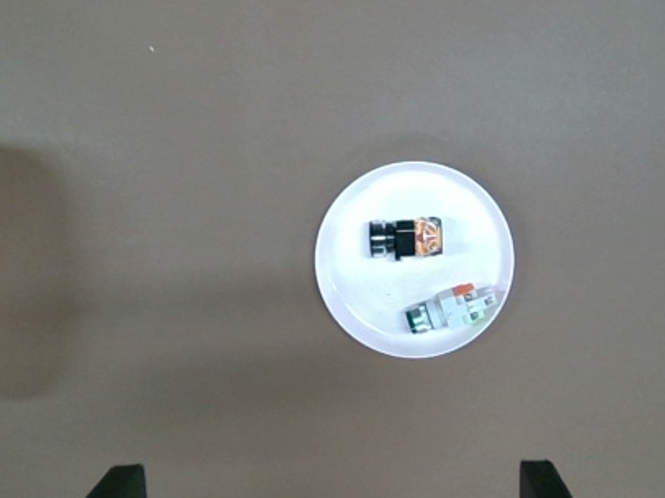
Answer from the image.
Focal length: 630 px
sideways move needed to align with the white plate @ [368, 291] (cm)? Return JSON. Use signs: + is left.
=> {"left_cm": -0.9}
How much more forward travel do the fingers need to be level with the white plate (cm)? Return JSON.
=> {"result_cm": 44.2}
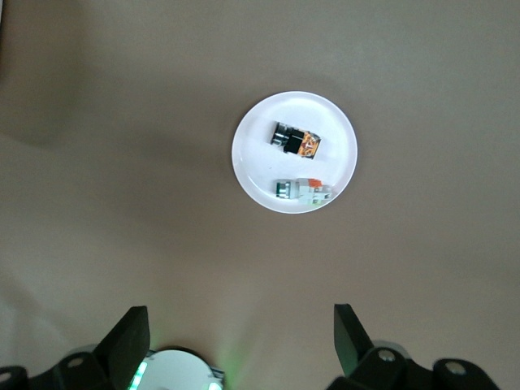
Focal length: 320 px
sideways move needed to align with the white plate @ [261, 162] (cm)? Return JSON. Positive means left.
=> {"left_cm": -1.3}
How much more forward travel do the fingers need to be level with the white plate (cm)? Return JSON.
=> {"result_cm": 33.2}
